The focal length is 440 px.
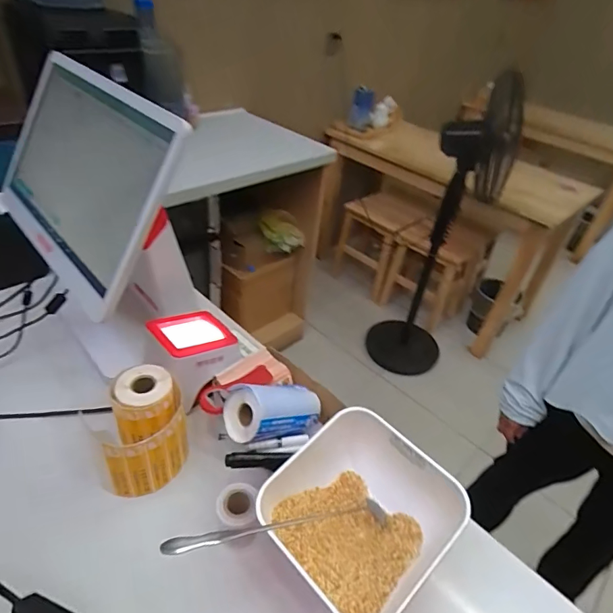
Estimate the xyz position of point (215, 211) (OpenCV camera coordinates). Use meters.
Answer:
(-0.309, -0.323, 1.496)

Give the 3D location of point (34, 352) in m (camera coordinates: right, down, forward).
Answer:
(-0.411, 0.069, 0.663)

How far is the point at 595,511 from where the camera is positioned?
1.01 m

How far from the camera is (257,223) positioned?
1.66 m

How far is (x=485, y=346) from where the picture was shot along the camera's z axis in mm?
2105

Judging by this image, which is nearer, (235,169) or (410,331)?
(235,169)

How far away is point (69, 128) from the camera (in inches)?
25.78

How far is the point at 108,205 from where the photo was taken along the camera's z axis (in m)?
0.85

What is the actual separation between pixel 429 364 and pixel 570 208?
873 millimetres

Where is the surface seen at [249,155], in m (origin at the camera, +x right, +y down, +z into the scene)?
(-0.170, -0.450, 1.310)

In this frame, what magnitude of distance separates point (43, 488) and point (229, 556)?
0.26 metres

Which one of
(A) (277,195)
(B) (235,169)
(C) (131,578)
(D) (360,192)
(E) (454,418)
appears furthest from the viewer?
(D) (360,192)

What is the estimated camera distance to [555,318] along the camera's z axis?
33.25 inches

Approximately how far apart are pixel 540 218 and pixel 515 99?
41.8cm

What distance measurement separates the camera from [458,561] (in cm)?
49.2

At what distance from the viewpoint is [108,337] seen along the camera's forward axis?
0.68m

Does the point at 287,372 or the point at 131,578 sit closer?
the point at 131,578

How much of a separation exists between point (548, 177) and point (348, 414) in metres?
1.74

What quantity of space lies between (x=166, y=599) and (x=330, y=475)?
0.21 meters

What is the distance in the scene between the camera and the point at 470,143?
1.43 meters

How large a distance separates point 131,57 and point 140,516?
4.260ft

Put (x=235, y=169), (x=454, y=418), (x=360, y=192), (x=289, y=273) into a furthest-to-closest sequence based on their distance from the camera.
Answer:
(x=360, y=192)
(x=454, y=418)
(x=289, y=273)
(x=235, y=169)

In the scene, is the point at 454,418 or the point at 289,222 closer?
the point at 289,222
